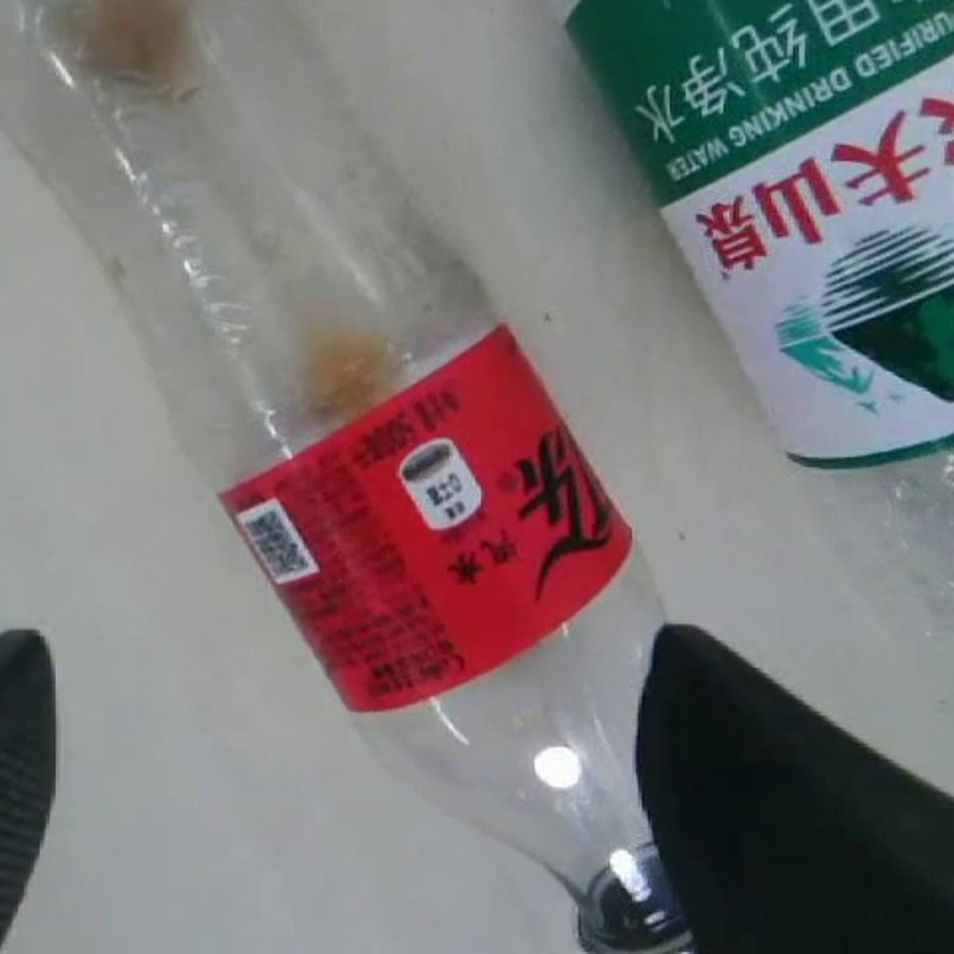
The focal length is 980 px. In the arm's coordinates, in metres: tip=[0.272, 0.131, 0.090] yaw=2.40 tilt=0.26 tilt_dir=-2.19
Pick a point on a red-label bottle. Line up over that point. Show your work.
Red-label bottle: pixel (420, 517)
Going straight down, the gripper lands at: (354, 606)
Error right in the picture: about 0.011 m
Error up in the picture: about 0.015 m
Picture right, in the arm's axes = (cos(yaw), sin(yaw)) = (cos(2.40), sin(2.40)) = (-0.737, 0.675)
Picture up, in the arm's axes = (-sin(yaw), cos(yaw)) = (-0.675, -0.737)
Move = error right * picture right + error up * picture up = 0.011 * (-0.737, 0.675) + 0.015 * (-0.675, -0.737) = (-0.018, -0.004) m
Target = tip + move = (0.272, 0.131) + (-0.018, -0.004) = (0.254, 0.127) m
Distance to move = sqrt((-0.018)^2 + (-0.004)^2) = 0.018 m
Lined up before moving (within 0.02 m)? 0.018 < 0.02, so yes
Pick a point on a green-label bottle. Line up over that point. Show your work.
Green-label bottle: pixel (795, 261)
Going straight down, the gripper lands at: (354, 606)
Error right in the picture: about 0.070 m
Error up in the picture: about 0.057 m
Picture right, in the arm's axes = (cos(yaw), sin(yaw)) = (cos(2.40), sin(2.40)) = (-0.737, 0.675)
Picture up, in the arm's axes = (-sin(yaw), cos(yaw)) = (-0.675, -0.737)
Move = error right * picture right + error up * picture up = 0.070 * (-0.737, 0.675) + 0.057 * (-0.675, -0.737) = (-0.090, 0.005) m
Target = tip + move = (0.272, 0.131) + (-0.090, 0.005) = (0.182, 0.136) m
Distance to move = sqrt((-0.090)^2 + 0.005^2) = 0.090 m
Lined up before moving (within 0.02 m)? 0.090 >= 0.02, so no
